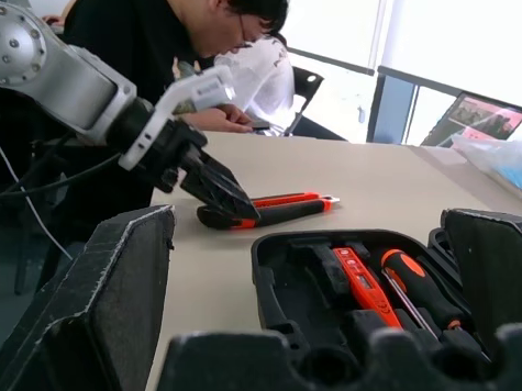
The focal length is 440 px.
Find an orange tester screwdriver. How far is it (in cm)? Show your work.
Pixel: (368, 292)
Edge pixels: (354, 296), (377, 282)
Span in the image = √((377 - 354)² + (296 - 282)²) = 27 px
Real span ≈ 1.9 cm
Distance from the camera = focal length × real span / span in the image = 440 × 1.9 / 27 = 31.0 cm
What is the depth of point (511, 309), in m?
0.075
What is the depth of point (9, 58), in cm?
29.1
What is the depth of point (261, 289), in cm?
27.0
